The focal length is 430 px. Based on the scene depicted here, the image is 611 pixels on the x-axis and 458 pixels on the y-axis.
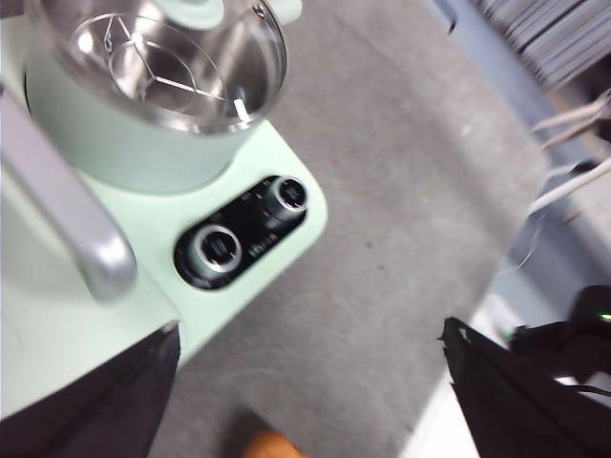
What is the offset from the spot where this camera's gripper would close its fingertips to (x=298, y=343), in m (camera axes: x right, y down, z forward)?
(-0.014, 0.074, 0.267)

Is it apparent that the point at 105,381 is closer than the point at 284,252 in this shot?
Yes

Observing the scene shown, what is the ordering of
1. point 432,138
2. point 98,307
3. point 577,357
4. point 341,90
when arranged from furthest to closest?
point 432,138
point 341,90
point 577,357
point 98,307

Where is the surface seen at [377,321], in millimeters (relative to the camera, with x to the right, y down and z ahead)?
(67, 95, 448)

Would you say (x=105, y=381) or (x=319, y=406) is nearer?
(x=105, y=381)

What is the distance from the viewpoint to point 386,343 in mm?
442

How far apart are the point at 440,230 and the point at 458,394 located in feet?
1.531

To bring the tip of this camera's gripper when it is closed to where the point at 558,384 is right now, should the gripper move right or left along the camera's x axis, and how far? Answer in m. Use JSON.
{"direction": "right", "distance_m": 0.047}

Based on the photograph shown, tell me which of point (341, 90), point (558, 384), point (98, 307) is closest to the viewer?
point (558, 384)

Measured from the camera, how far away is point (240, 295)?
317 millimetres

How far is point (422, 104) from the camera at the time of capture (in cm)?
65.0

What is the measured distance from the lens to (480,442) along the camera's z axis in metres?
0.101

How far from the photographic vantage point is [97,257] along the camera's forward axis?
213 mm

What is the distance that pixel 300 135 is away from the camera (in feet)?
1.616

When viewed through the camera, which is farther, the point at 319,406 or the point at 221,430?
the point at 319,406

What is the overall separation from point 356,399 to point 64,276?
10.81 inches

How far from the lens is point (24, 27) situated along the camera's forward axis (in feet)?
1.005

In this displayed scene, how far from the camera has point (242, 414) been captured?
13.46 inches

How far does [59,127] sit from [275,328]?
0.745 ft

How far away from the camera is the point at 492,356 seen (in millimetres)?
96

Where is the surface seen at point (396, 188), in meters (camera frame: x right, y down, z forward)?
(0.106, -0.052, 0.545)

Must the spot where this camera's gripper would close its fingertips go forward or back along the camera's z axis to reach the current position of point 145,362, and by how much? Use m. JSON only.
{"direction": "back", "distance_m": 0.023}

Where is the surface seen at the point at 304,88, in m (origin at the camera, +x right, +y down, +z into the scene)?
(-0.010, -0.172, 0.528)

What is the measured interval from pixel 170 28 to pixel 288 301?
24.5 cm

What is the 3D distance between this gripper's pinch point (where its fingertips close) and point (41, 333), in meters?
0.166

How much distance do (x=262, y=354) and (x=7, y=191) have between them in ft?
0.728

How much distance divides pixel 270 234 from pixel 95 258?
156mm
